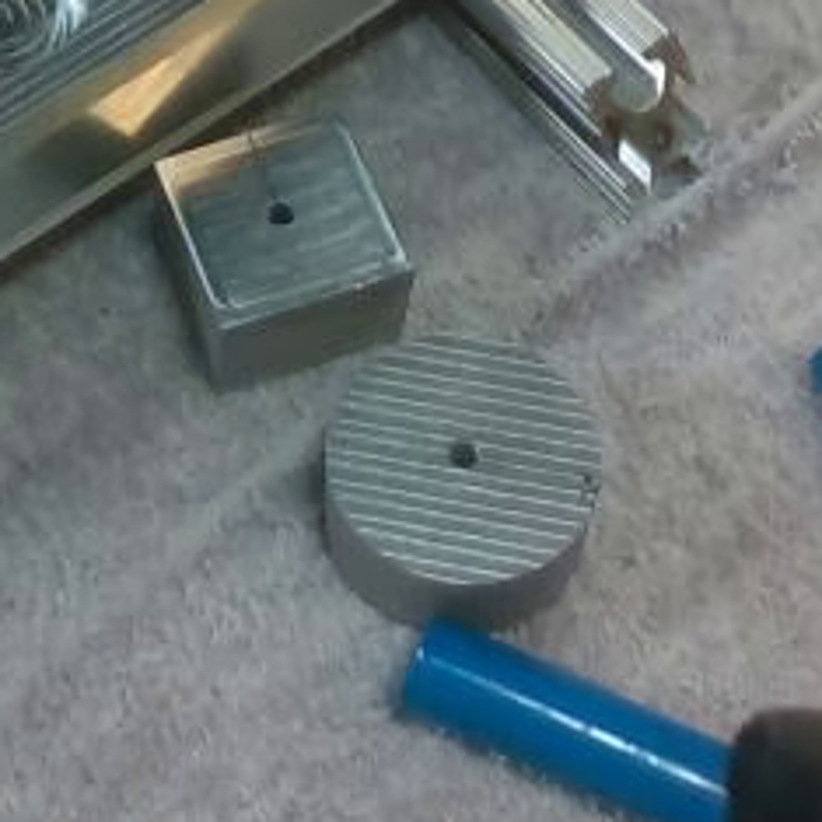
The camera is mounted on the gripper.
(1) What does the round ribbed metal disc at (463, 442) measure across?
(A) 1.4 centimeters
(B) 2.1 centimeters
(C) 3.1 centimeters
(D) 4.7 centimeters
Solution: D
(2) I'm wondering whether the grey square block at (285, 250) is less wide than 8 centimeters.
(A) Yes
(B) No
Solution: A
